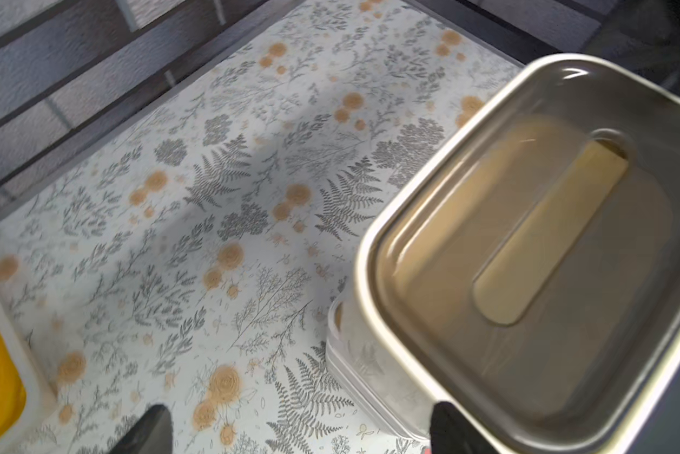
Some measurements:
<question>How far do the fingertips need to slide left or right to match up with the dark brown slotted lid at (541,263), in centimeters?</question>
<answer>right: 11.0 cm</answer>
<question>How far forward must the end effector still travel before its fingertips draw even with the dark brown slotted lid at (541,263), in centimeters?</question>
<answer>about 7.4 cm</answer>
